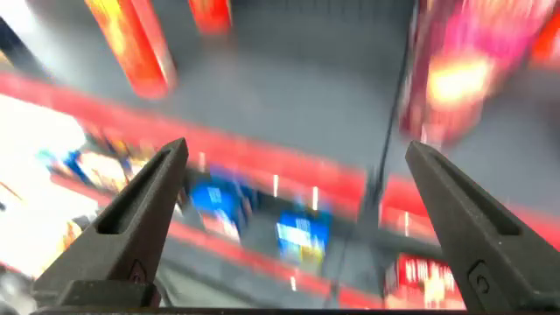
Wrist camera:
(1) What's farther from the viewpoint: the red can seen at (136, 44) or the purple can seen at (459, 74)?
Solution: red can
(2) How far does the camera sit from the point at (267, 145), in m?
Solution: 0.294
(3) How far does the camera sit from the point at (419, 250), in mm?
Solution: 597
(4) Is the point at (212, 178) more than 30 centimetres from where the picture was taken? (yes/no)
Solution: Yes.
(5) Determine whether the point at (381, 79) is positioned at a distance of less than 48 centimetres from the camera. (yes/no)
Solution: Yes.
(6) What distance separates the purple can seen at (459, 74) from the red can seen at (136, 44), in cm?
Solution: 31.2
